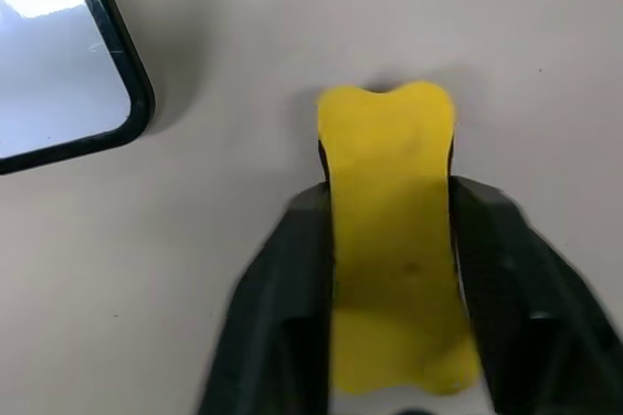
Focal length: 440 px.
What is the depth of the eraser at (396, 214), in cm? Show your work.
Physical size ≈ 6.4 cm
Edge pixels: (390, 91), (406, 385)
Size in pixels = √((406 - 390)² + (385 - 91)²) = 294 px
Distance = focal length × physical size / size in pixels = 440 × 6.4 / 294 = 9.6 cm
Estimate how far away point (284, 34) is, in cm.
11.2
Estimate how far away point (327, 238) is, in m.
0.082
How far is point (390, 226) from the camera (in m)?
0.091
